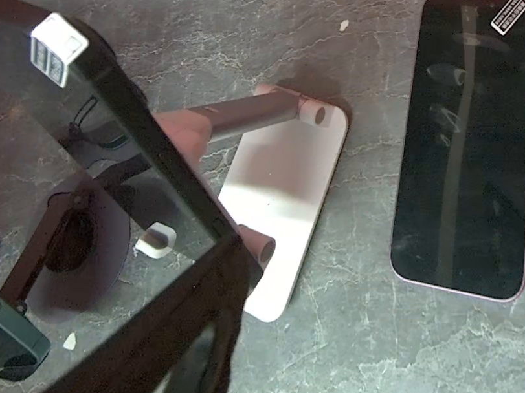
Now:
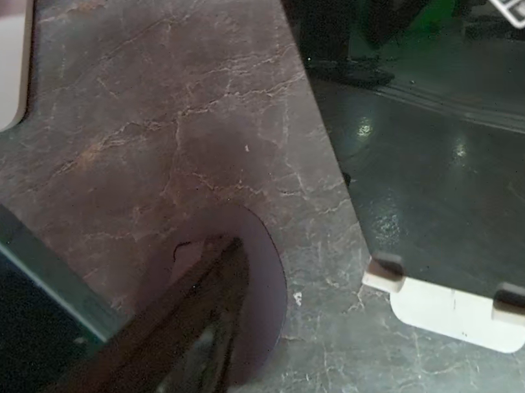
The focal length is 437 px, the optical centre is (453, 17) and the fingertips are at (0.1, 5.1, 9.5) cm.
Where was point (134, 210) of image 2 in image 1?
[39, 160]
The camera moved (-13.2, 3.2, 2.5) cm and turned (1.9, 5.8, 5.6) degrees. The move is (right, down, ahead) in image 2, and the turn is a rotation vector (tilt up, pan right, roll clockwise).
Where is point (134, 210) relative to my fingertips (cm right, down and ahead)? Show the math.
In image 1: (39, 160)
Lens distortion: small
With the camera's turn undone = (39, 160) rotated by (-1.9, -5.8, -5.6) degrees = (-41, 240)
Disparity in x = -41 - 134 = -175 px
Pixels from centre = -41 - 453 = -494 px
Depth = (focal length * move right - pixels from centre * move ahead) / disparity = (437 * (-13.2) - (-494) * 2.5) / (-175) = (-5768.4 - (-1235)) / (-175) = -4533.4 / (-175) = 25.9 cm
Right of the camera ≈ -18.9 cm
Down from the camera ≈ 10.7 cm
Offset = (right, down, depth) - fingertips = (-18.9, 10.7, 25.9) - (0.1, 5.1, 9.5) = (-19.0, 5.6, 16.4) cm
Would closing now pinch that exact spot? no
